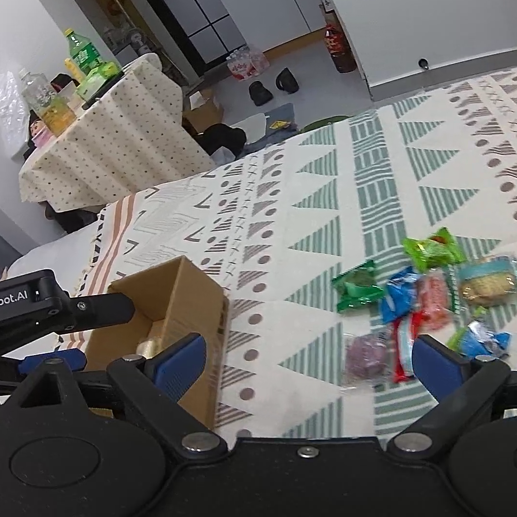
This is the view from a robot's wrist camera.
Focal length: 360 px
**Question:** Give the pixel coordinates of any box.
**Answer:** (196, 299)

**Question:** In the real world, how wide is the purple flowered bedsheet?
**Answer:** Not in the image.

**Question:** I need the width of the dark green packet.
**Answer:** ~1.7 in.

